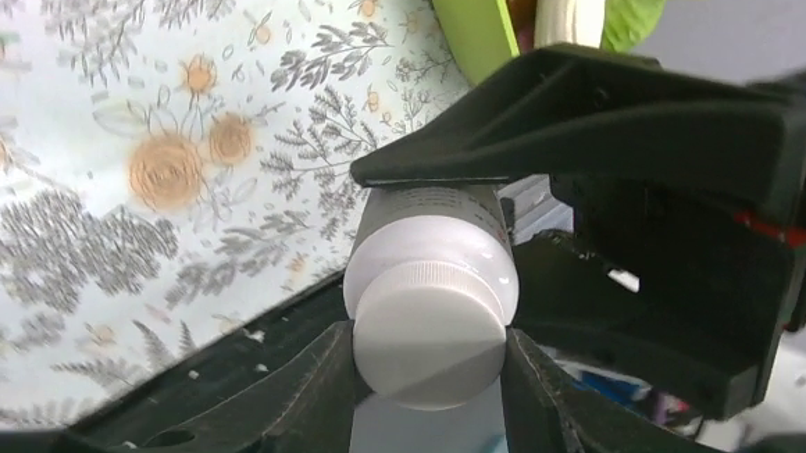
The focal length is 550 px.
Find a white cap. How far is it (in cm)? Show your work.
Position in the image: (431, 331)
Edges: (353, 335), (505, 335)
Size in pixels = 505 - 353 = 152 px
Real size ≈ 3.7 cm
Distance = focal length * real size / size in pixels = 550 * 3.7 / 152 = 13.4 cm
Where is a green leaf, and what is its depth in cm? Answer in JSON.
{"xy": [634, 3], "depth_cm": 39.9}
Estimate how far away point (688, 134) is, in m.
0.13
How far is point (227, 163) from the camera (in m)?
0.32
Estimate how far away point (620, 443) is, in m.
0.07
